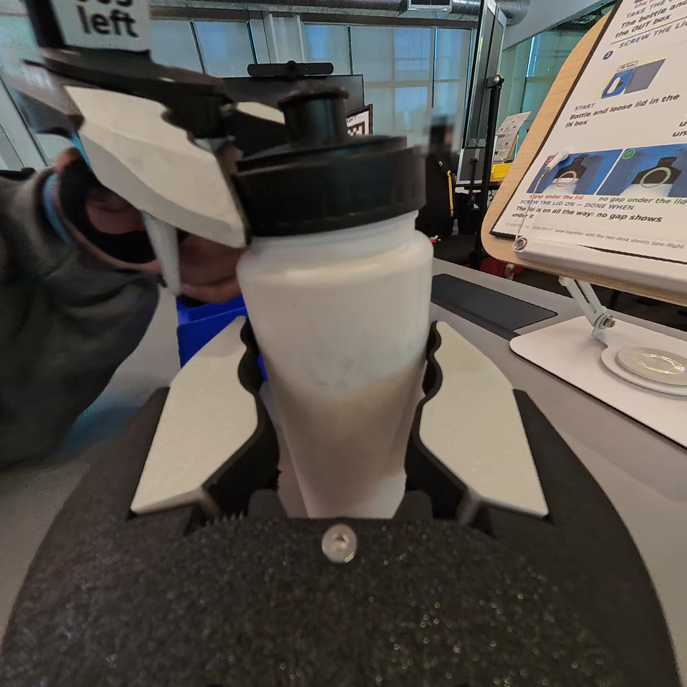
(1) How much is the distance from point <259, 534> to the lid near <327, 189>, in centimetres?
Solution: 7.4
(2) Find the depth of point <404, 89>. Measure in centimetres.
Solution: 495.1
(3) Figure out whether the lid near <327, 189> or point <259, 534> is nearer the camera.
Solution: point <259, 534>
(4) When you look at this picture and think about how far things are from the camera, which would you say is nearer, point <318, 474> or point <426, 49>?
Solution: point <318, 474>
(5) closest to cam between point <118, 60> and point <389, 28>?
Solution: point <118, 60>
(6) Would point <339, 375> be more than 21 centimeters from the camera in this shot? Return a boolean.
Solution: False
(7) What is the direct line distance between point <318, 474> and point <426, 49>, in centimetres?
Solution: 696.1
